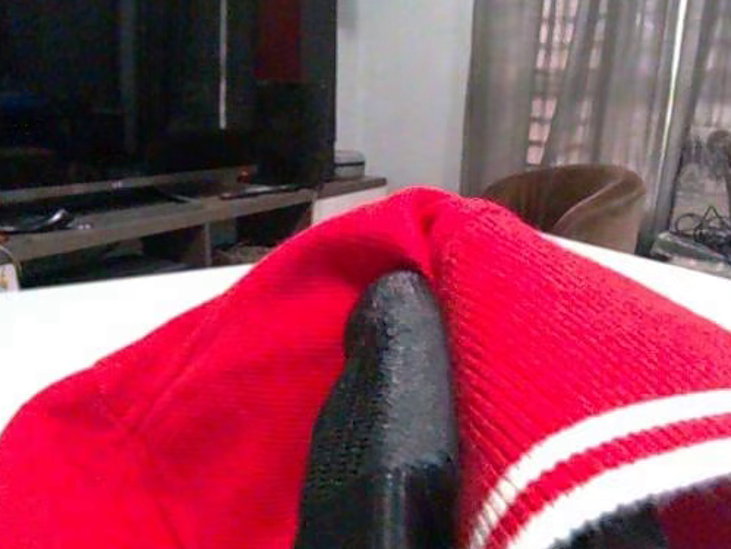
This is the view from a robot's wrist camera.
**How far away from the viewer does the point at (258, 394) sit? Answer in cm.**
about 10.3 cm

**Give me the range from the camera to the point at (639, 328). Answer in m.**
about 0.060 m

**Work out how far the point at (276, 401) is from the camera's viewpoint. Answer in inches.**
about 4.1 in

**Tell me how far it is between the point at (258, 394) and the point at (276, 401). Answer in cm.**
about 0.3 cm

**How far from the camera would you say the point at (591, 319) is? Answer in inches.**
about 2.4 in

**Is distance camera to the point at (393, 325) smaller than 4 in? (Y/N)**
Y

